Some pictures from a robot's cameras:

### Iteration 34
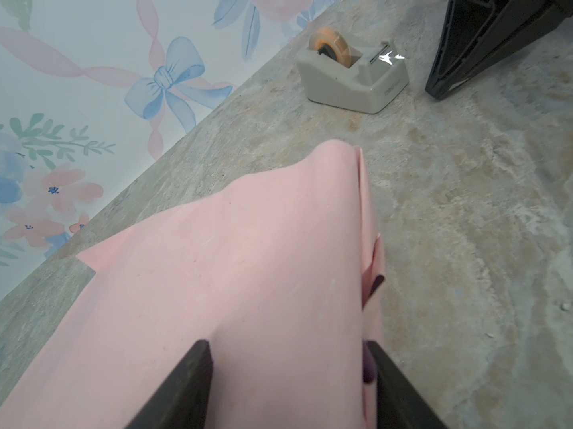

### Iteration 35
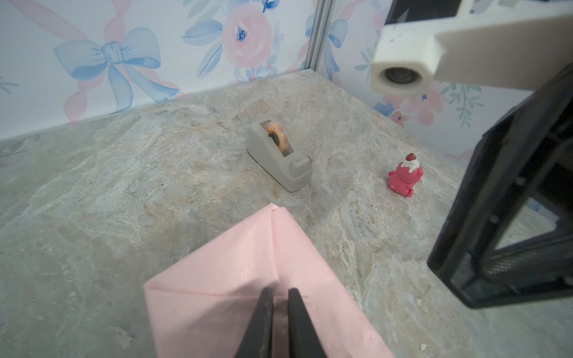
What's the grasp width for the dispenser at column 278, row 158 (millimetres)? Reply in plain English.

About 56 mm across.

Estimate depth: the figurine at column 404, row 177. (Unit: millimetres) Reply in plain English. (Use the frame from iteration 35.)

I'd say 317 mm.

